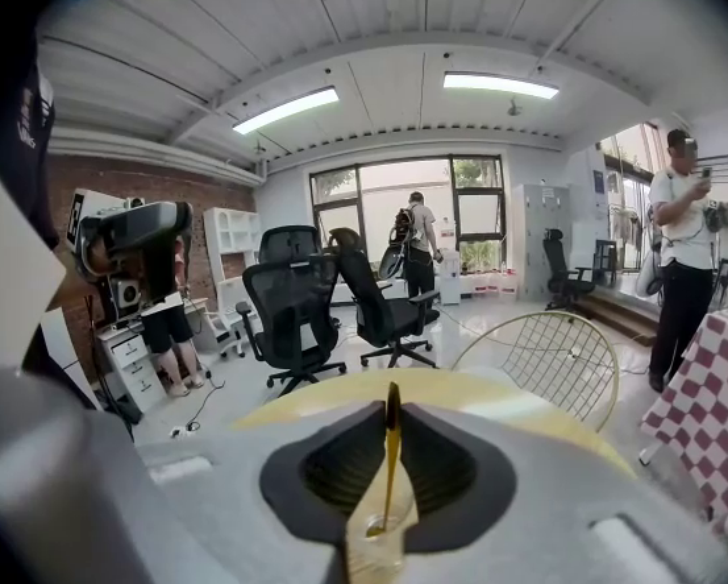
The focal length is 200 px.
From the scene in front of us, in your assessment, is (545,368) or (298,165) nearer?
(545,368)

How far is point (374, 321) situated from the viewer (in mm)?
1362

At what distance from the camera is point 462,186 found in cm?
321.8

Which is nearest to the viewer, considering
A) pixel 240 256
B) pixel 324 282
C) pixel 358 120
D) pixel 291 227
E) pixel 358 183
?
pixel 291 227

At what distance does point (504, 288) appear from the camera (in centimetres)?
284.0

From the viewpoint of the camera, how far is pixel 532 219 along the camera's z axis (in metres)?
2.386

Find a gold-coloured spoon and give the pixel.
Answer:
(389, 467)

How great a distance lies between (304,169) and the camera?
354.6 centimetres

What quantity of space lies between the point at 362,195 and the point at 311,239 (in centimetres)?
307.8

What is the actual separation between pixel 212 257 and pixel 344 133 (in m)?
2.891

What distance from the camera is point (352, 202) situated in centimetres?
379.1

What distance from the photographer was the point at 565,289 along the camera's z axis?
175.8 cm

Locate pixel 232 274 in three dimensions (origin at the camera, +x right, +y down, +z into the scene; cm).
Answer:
(-216.6, -29.4, 302.6)

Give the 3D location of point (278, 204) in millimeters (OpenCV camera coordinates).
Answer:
(-1738, -1741, 3760)

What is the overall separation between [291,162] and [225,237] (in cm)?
186.8

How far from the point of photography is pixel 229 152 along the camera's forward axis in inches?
106.54

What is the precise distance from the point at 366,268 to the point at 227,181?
348.8cm

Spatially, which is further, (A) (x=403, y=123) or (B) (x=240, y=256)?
(B) (x=240, y=256)
